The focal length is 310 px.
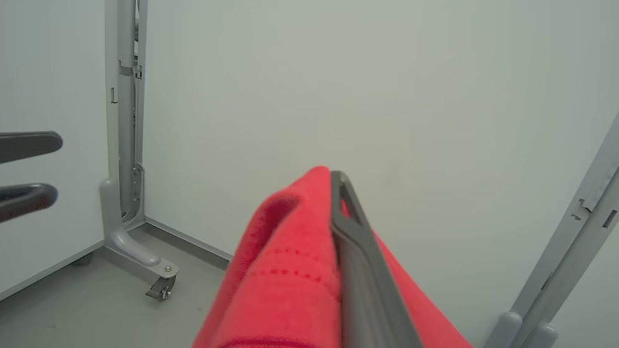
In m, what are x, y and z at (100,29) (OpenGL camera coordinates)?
(-0.424, 0.294, -0.613)

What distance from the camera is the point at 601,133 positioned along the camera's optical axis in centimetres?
46.5

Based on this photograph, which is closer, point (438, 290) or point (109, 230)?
point (438, 290)

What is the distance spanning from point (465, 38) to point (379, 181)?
0.977 feet

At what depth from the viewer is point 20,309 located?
25.66 inches

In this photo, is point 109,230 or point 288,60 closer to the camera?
point 288,60

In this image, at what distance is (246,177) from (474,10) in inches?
22.43

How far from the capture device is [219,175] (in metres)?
0.776

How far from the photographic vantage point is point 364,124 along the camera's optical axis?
1.987ft

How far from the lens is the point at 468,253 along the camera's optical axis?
595 mm

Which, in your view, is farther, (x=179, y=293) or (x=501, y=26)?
(x=179, y=293)

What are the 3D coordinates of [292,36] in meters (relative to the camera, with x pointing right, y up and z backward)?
(-0.035, 0.274, -0.603)

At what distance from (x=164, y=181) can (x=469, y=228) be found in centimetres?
77.6

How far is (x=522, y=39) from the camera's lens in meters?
0.468

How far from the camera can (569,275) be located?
536 millimetres

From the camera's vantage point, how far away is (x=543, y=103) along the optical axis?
48.3 centimetres

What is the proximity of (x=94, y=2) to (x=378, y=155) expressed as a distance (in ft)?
2.077
